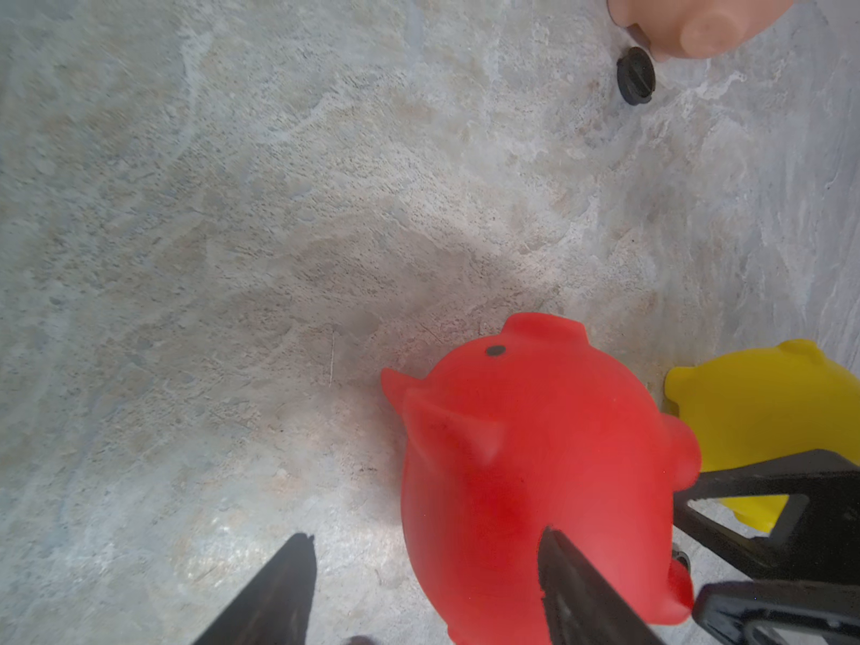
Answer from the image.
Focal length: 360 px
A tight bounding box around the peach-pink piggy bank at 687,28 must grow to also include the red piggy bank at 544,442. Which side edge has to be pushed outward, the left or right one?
left

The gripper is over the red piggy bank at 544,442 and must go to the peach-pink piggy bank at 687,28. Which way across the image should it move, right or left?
right

